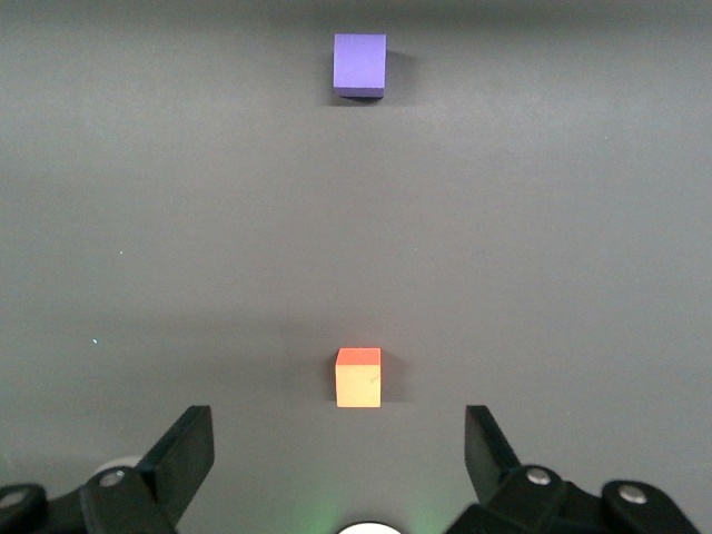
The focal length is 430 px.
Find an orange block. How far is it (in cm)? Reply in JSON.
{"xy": [358, 379], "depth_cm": 59.1}
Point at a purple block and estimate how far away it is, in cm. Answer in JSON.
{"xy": [358, 62], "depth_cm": 51.6}
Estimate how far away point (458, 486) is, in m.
0.676
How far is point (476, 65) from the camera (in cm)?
55.8
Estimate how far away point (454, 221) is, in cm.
59.8
